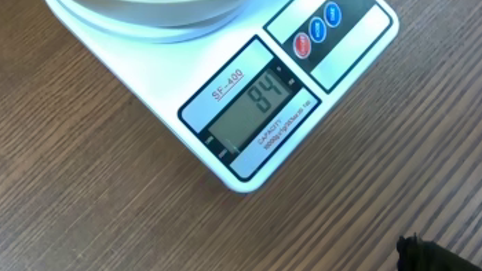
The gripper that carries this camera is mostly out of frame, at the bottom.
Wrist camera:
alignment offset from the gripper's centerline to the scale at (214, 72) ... 0.8 cm to the right, 2.5 cm down
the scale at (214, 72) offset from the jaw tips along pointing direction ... 16.5 cm
